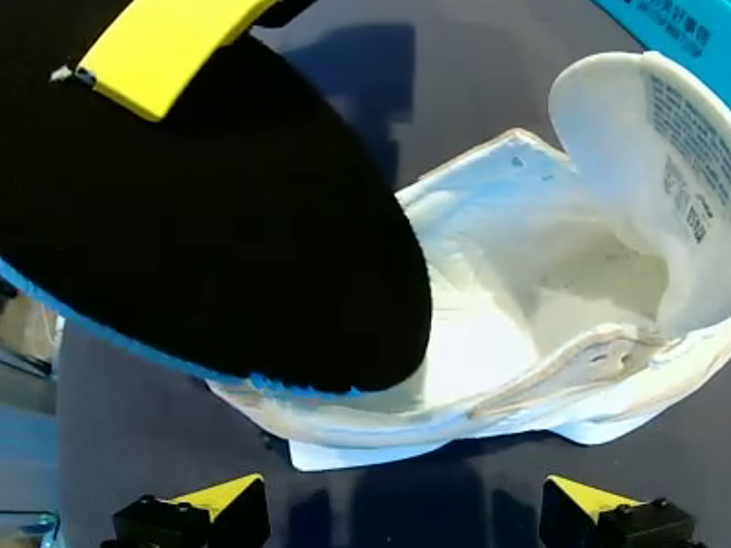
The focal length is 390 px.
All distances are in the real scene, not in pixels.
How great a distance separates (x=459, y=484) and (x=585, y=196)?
0.480 feet

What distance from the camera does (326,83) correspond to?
1.082ft

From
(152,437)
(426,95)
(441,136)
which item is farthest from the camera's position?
(426,95)

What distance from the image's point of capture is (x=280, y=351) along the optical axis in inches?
2.72

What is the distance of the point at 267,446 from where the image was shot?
188mm

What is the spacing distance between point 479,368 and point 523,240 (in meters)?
0.064

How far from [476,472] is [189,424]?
0.166 m

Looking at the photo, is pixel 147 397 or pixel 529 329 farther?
pixel 147 397

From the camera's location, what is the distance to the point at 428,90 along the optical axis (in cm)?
30.5

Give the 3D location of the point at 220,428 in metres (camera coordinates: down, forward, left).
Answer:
(0.084, 0.197, 0.086)

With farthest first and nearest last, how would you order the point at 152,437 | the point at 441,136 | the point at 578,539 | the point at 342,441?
the point at 441,136
the point at 152,437
the point at 342,441
the point at 578,539

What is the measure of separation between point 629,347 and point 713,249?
3.8 centimetres

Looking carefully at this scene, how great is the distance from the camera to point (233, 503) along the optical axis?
0.086 m

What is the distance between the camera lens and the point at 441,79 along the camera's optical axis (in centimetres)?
31.2

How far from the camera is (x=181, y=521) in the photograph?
0.070 meters

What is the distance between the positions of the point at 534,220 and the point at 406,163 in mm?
140

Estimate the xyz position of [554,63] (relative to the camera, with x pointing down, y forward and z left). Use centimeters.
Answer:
(-22.7, 31.8, -18.2)

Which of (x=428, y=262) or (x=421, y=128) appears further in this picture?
(x=421, y=128)

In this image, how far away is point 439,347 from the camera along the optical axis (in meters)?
0.172

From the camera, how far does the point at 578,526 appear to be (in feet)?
0.217

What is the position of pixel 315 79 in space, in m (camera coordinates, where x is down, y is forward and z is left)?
(-0.189, 0.336, 0.051)

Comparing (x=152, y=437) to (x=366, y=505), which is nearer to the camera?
(x=366, y=505)

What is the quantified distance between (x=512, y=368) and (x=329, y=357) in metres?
0.124
